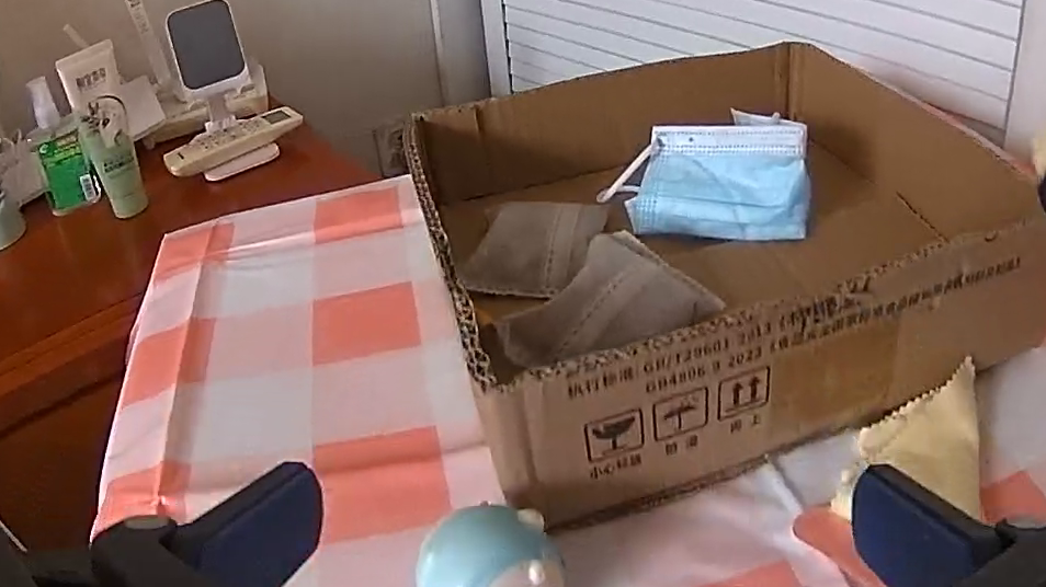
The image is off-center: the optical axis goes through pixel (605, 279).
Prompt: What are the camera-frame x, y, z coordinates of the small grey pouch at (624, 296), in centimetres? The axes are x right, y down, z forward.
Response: (1.5, 0.7, 33.5)

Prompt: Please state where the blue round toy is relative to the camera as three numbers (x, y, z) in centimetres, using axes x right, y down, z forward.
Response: (-2.9, 8.9, 23.1)

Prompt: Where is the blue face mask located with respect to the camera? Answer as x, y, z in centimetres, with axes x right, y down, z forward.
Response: (6.4, -4.8, 40.7)

